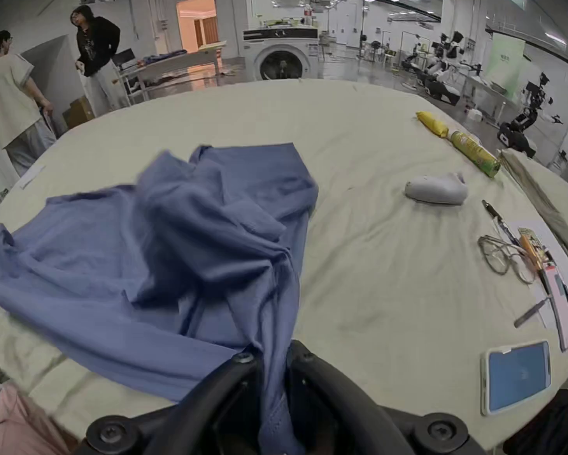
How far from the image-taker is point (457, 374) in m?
0.143

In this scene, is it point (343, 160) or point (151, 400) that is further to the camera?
point (343, 160)

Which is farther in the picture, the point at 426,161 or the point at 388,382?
the point at 426,161

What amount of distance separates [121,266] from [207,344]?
156 millimetres

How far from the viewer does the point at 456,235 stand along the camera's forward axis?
26.1cm

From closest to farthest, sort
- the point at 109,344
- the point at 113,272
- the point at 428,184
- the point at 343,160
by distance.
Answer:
the point at 109,344
the point at 113,272
the point at 428,184
the point at 343,160

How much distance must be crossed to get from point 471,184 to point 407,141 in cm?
17.2

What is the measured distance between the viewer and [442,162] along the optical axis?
399 millimetres

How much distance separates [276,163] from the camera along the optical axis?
0.342m

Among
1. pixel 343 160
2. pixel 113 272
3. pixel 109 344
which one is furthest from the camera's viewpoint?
pixel 343 160

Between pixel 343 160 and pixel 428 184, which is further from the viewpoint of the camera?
pixel 343 160

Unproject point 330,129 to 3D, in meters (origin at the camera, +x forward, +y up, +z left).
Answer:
(0.457, 0.219, -0.103)

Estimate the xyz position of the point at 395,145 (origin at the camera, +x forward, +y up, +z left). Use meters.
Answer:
(0.422, 0.180, -0.238)

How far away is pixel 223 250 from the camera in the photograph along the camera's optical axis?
17.4 centimetres

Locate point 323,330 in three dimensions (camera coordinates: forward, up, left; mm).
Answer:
(191, -96, -38)

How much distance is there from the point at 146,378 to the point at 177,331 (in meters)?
0.047

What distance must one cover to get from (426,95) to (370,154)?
4.824 metres

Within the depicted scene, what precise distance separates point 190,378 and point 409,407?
189 mm

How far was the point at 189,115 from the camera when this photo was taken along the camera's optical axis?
0.574m

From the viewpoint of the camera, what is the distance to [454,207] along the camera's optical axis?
0.299m

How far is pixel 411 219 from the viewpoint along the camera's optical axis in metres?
0.281

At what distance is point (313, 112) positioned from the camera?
0.525 m

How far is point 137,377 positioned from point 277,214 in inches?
8.89
